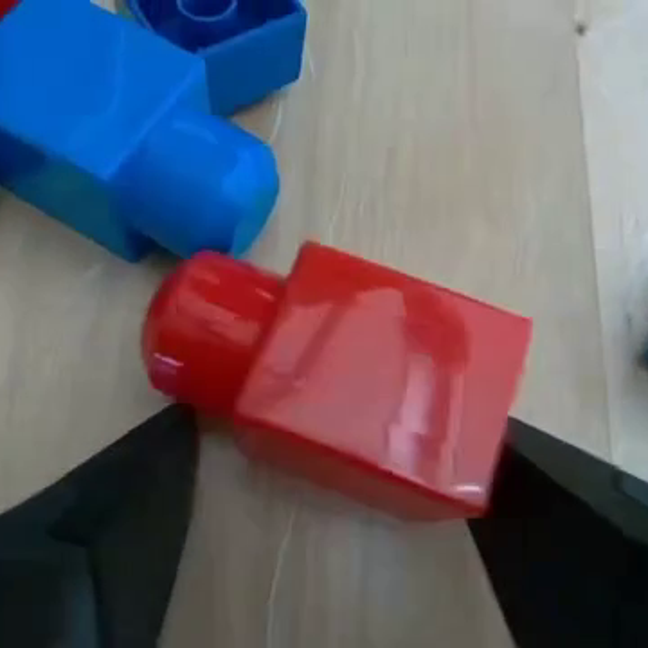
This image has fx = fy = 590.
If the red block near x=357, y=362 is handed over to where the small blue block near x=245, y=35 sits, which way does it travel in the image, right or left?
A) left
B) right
A) left

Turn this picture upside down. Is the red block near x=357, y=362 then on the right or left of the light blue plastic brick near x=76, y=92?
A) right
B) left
B) left

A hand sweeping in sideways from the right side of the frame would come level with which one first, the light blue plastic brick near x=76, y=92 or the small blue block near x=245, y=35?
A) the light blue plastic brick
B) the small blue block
B) the small blue block

